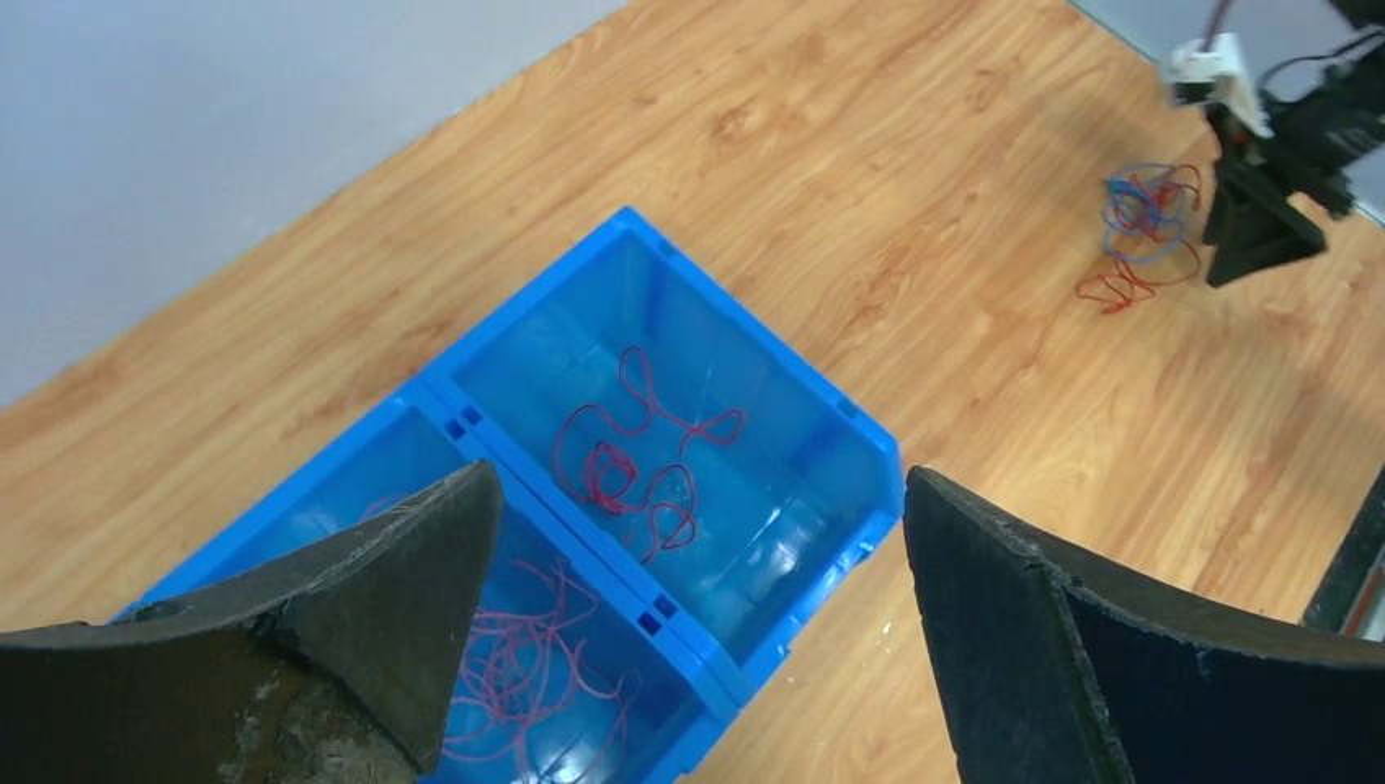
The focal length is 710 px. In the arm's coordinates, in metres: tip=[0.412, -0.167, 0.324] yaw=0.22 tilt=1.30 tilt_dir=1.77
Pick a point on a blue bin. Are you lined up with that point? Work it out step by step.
Blue bin: at (786, 474)
Spot straight below the gripper: (671, 601)
Gap right in the image ≈ 0.077 m
Gap up in the image ≈ 0.096 m
Image right, in the arm's axes = (cos(yaw), sin(yaw)) = (cos(0.22), sin(0.22)) = (0.976, 0.218)
Image up, in the arm's axes = (-sin(yaw), cos(yaw)) = (-0.218, 0.976)
Move = gap right × image right + gap up × image up = 0.077 × (0.976, 0.218) + 0.096 × (-0.218, 0.976) = (0.054, 0.110) m
New position = tip + move = (0.412, -0.167) + (0.054, 0.110) = (0.466, -0.057) m
Distance to move = √(0.054² + 0.110²) = 0.123 m
Lined up (within 0.02 m)? 0.123 ≥ 0.02, so no
